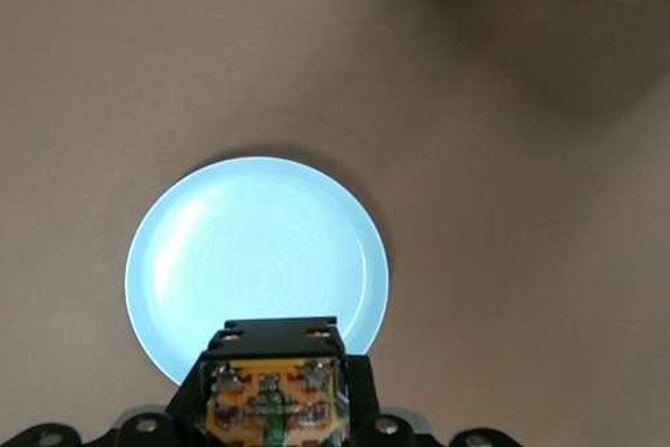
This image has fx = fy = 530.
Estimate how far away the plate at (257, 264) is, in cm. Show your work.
Actual size ≈ 18.2 cm
Edges: (125, 284), (382, 242)
Apparent size = √((382 - 125)² + (284 - 242)²) = 260 px
Distance from the camera = focal length × actual size / apparent size = 530 × 18.2 / 260 = 37.1 cm
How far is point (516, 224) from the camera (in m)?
0.400
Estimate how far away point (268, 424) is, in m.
0.124
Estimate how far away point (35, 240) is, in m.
0.368
